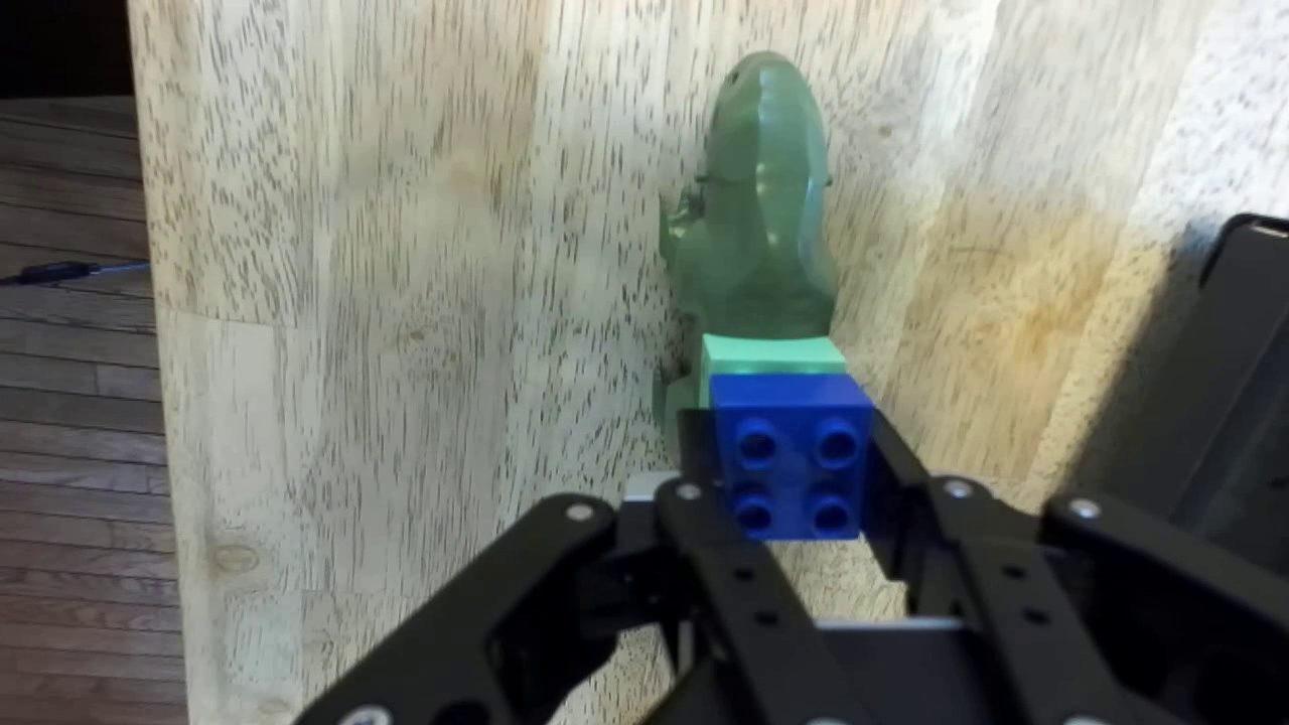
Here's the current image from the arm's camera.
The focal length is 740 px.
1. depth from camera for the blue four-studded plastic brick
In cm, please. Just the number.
14.7
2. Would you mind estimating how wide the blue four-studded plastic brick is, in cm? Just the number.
2.9
